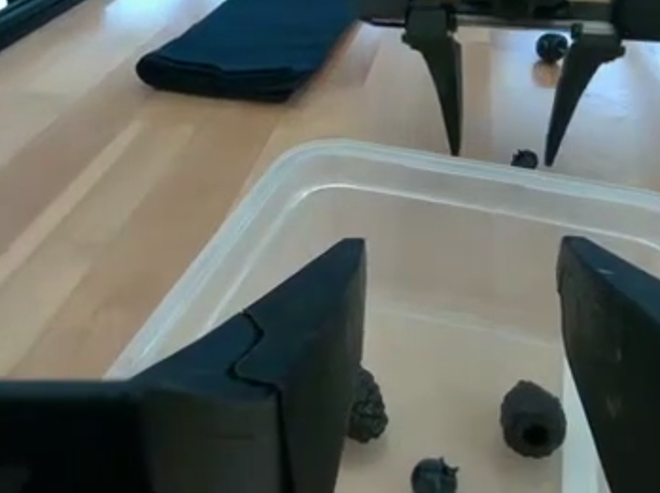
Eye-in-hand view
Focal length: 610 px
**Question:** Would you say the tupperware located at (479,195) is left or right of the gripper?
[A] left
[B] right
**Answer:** [B] right

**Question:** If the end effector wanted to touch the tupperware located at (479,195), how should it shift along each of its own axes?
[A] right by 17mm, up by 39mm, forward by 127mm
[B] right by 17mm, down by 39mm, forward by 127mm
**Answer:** [B] right by 17mm, down by 39mm, forward by 127mm

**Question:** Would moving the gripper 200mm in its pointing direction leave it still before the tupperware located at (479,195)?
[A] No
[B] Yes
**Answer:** [A] No

